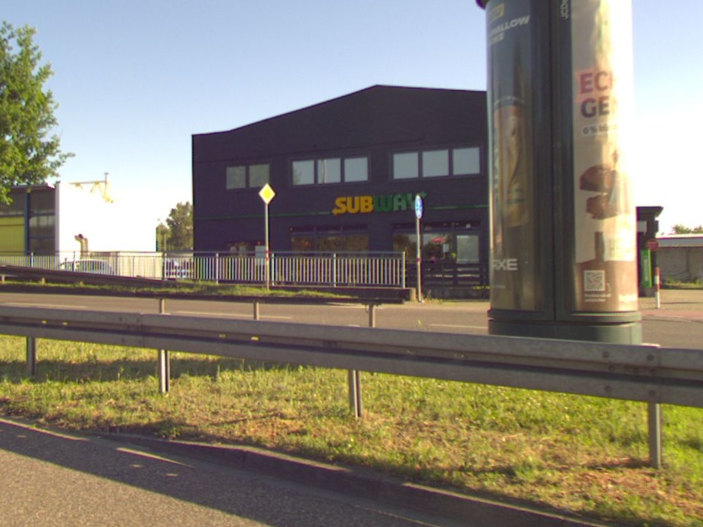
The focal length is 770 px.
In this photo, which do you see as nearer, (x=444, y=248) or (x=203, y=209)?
(x=444, y=248)

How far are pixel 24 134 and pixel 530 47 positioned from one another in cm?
2238

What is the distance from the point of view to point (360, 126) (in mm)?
32789

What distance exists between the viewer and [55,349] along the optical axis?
382 inches

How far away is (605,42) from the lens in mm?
8495

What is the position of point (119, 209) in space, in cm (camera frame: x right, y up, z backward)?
(-1526, 347, -4908)

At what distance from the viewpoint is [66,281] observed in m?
24.0

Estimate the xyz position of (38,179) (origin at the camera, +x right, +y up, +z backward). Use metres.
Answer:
(-11.40, 2.99, -26.60)

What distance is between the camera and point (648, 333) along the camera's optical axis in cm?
483

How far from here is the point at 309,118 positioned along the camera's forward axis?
3344 cm

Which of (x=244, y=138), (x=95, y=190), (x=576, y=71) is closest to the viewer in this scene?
(x=576, y=71)

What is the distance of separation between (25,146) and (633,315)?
24257 mm

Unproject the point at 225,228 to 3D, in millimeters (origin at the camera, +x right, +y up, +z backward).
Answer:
(-5709, 1565, -34769)

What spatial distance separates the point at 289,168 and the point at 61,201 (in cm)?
1702

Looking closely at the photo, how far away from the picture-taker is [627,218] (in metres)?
8.56

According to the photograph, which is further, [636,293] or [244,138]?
[244,138]

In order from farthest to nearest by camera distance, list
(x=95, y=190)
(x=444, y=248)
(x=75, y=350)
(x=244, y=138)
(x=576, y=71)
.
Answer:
(x=95, y=190) → (x=244, y=138) → (x=444, y=248) → (x=75, y=350) → (x=576, y=71)

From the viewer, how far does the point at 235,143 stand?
114 feet

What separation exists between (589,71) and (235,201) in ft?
89.5

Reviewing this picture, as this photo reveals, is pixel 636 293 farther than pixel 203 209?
No

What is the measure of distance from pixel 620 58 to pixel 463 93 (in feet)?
76.4

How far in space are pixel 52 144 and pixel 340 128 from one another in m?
12.2

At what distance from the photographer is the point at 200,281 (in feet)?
84.0
